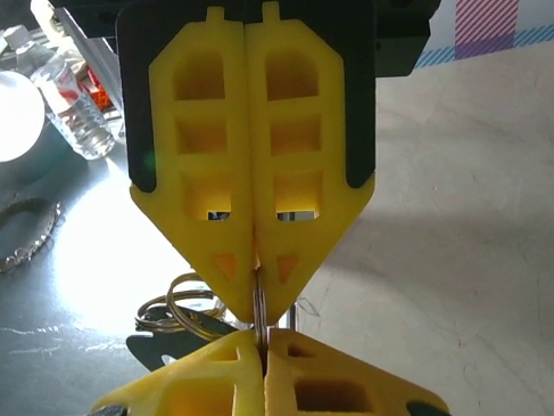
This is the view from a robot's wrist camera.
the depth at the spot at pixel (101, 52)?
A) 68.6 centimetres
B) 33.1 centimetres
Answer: A
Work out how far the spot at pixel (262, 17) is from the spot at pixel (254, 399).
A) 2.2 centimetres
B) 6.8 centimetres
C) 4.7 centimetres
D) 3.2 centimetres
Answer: B
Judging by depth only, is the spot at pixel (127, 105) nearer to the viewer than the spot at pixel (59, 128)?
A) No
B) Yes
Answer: B
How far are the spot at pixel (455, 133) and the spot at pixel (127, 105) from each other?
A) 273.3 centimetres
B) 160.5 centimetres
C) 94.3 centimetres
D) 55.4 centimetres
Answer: D
